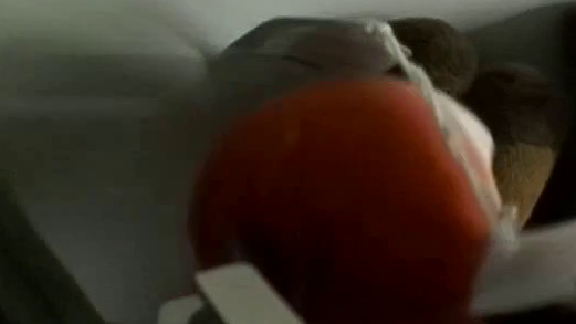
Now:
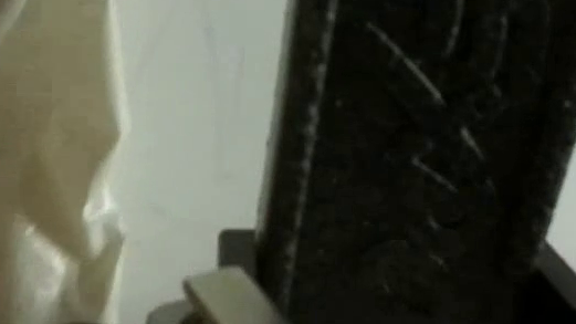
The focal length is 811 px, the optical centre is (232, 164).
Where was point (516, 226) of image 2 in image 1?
moved
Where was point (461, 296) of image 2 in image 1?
moved
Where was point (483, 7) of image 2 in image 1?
out of view
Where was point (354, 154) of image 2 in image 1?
out of view
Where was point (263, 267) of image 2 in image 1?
on the gripper
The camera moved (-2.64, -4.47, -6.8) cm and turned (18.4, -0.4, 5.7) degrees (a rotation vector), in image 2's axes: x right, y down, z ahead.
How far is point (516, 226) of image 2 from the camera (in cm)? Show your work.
In image 1: it moved, so can't triangulate
Estimated depth ≈ 14.9 cm
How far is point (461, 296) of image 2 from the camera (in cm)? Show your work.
In image 1: it moved, so can't triangulate
Estimated depth ≈ 15.7 cm
